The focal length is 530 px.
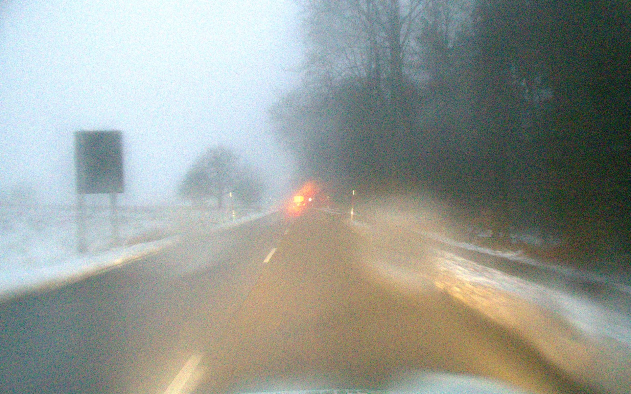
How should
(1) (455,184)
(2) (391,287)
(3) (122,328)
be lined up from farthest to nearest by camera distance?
(1) (455,184) → (2) (391,287) → (3) (122,328)

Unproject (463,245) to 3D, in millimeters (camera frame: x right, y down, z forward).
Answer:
(5349, 1842, 19891)

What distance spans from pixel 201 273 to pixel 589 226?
9.27 metres

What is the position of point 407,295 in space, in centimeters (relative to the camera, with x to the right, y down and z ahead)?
(145, 163, 887)

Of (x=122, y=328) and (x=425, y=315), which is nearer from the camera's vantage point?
(x=122, y=328)

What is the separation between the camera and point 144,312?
7.40 m

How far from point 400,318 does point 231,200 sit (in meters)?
33.7

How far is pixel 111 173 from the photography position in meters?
17.5

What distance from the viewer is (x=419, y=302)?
825cm

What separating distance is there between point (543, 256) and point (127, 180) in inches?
524

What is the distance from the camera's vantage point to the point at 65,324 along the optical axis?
6.75 m

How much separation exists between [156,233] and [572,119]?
58.0 ft

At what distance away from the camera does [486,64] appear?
14821 mm

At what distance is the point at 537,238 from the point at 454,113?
618 cm

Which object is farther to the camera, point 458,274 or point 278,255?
point 278,255

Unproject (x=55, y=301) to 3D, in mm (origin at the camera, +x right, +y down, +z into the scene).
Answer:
(-4124, 1594, 8241)

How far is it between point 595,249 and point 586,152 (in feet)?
7.86

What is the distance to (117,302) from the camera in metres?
8.13

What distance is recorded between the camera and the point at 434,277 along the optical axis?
1062 centimetres

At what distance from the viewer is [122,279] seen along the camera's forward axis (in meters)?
10.5

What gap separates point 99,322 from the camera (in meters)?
6.83

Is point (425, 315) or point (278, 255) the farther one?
point (278, 255)

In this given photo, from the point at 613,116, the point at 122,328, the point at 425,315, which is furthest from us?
the point at 613,116
